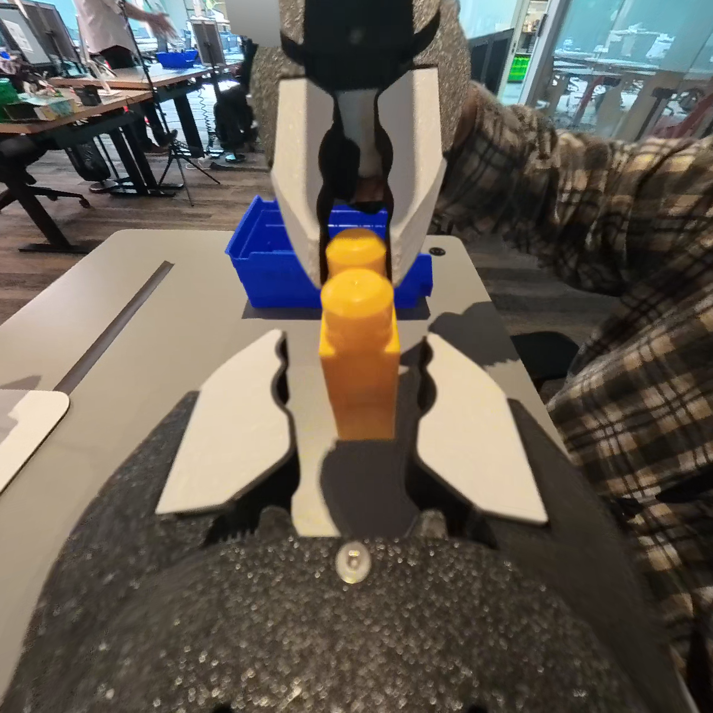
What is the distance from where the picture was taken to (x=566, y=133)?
11.04 inches

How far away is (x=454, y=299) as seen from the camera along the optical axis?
51.3 centimetres

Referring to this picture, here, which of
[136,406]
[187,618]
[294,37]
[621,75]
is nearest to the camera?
[187,618]

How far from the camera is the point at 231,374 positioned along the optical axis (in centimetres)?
9.7

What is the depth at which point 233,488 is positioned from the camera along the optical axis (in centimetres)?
6.4

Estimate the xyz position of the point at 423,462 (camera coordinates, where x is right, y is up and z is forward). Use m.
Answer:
(0.016, -0.025, 0.071)

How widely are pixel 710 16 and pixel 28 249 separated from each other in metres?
4.505

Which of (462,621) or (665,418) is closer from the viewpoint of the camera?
(462,621)

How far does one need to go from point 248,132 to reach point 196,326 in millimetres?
4509

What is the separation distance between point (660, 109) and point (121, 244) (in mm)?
3195

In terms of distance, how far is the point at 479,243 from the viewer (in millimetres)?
2236

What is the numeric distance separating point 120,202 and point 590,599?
3.599m

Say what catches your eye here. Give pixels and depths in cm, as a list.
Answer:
- orange block (358, 370): 12.2 cm
- blue bin (270, 270): 42.3 cm
- table (162, 347): 42.1 cm

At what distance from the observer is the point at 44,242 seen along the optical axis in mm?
2108

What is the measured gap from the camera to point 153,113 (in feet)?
9.260

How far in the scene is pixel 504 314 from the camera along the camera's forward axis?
165.8 cm

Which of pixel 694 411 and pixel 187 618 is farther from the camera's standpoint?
pixel 694 411

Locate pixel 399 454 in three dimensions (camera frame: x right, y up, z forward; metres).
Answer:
(0.046, -0.105, 0.319)
